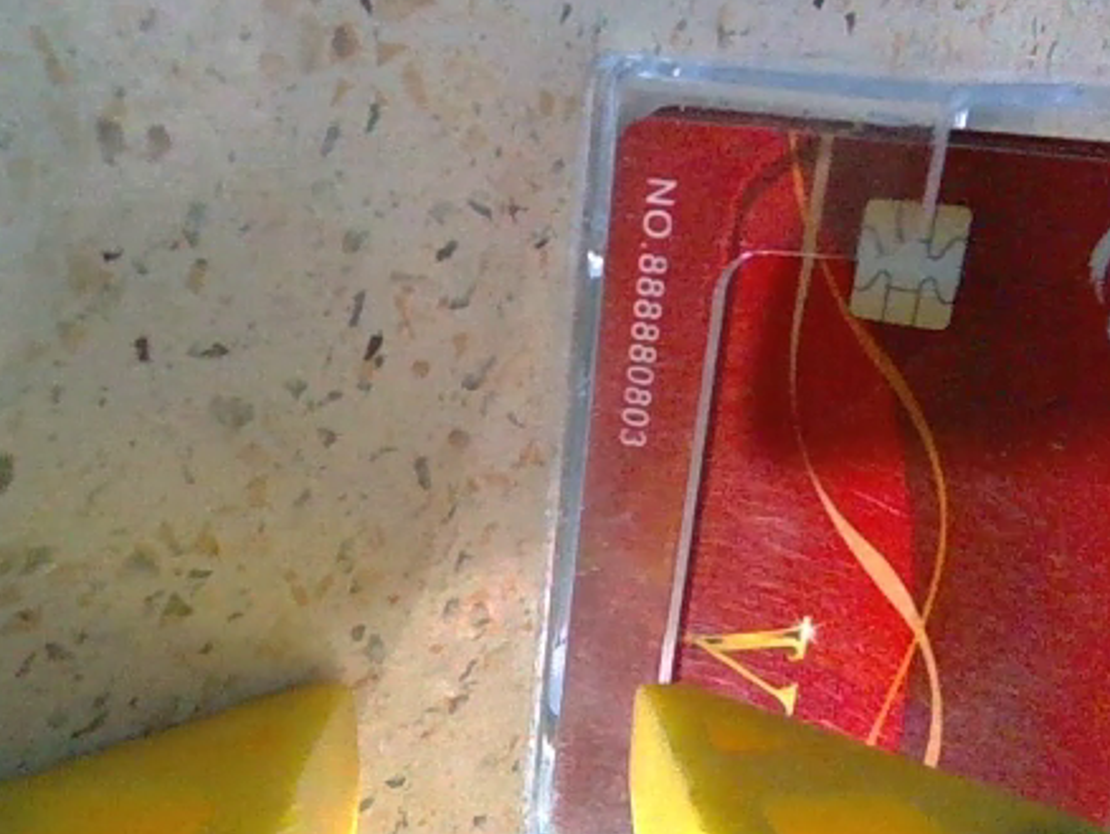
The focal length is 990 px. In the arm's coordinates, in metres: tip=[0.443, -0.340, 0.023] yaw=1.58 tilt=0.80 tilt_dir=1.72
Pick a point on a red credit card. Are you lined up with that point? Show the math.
Red credit card: pixel (916, 452)
Spot straight below the gripper: (421, 681)
Gap right in the picture ≈ 0.031 m
Gap up in the picture ≈ 0.027 m
Picture right, in the arm's axes = (cos(yaw), sin(yaw)) = (cos(1.58), sin(1.58)) = (-0.009, 1.000)
Picture up, in the arm's axes = (-sin(yaw), cos(yaw)) = (-1.000, -0.009)
Move = gap right * picture right + gap up * picture up = 0.031 * (-0.009, 1.000) + 0.027 * (-1.000, -0.009) = (-0.027, 0.031) m
Goal = tip + move = (0.443, -0.340) + (-0.027, 0.031) = (0.416, -0.309) m
Length of the move = sqrt((-0.027)^2 + 0.031^2) = 0.041 m
Lined up (within 0.02 m)? 0.041 >= 0.02, so no
